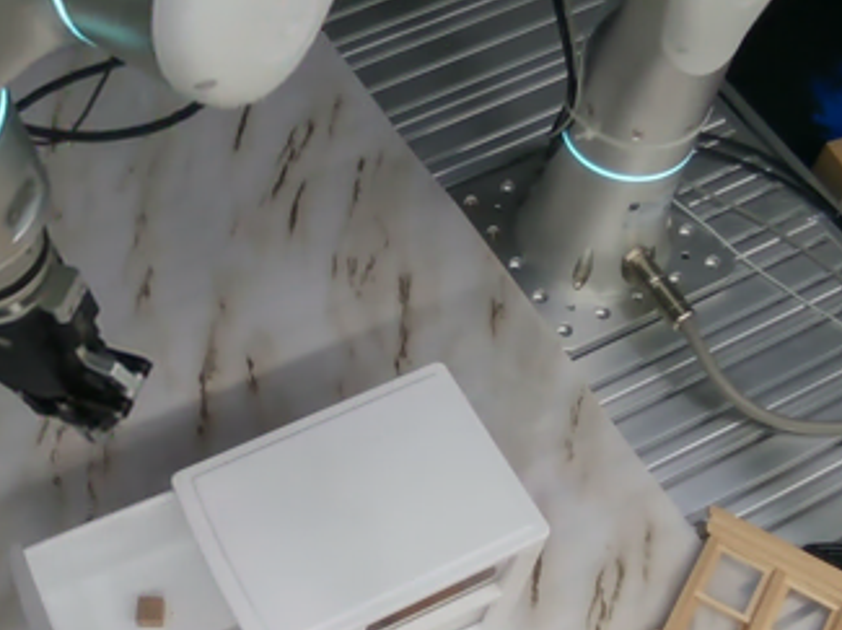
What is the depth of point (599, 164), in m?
1.07
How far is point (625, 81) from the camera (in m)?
0.99
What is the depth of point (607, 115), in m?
1.03
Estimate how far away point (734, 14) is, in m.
0.92
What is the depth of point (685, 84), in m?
0.98
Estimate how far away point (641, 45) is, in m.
0.96
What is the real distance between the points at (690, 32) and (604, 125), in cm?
13.3
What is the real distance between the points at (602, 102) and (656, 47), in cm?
8.1
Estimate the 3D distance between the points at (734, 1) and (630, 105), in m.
0.13
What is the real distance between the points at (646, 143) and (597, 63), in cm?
8.3
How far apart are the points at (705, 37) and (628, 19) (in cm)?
6.5
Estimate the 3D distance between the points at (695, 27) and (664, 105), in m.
0.09
